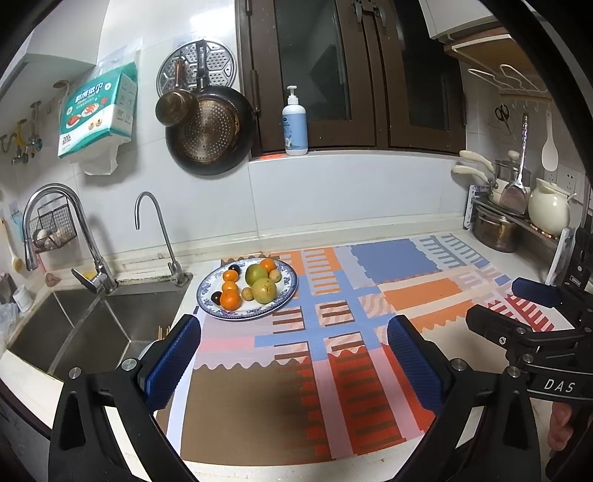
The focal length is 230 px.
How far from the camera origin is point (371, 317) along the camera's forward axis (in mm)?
376

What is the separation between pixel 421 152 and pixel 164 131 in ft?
2.517

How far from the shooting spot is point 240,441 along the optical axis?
199 mm

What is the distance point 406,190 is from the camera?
0.604m

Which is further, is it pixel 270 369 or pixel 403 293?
pixel 403 293

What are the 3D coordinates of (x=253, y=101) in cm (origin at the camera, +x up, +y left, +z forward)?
(39.7, 10.7, 50.0)

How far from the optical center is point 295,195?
58.2 centimetres

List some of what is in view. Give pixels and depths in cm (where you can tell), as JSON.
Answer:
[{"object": "sink", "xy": [93, 326]}, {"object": "plate", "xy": [281, 300], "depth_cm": 42.4}]

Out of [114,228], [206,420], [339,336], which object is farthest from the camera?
[114,228]

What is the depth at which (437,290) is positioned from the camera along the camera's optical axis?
409 mm

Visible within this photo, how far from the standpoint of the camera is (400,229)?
2.108 feet

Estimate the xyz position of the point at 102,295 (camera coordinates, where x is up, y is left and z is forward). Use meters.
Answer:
(-0.135, 0.590, 0.508)

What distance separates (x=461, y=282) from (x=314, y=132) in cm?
54.2

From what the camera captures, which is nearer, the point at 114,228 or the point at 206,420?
the point at 206,420

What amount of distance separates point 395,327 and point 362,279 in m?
0.396

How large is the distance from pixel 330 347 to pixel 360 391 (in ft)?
0.301

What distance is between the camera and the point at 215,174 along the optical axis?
522mm

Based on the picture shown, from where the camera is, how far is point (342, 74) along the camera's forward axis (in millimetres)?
499
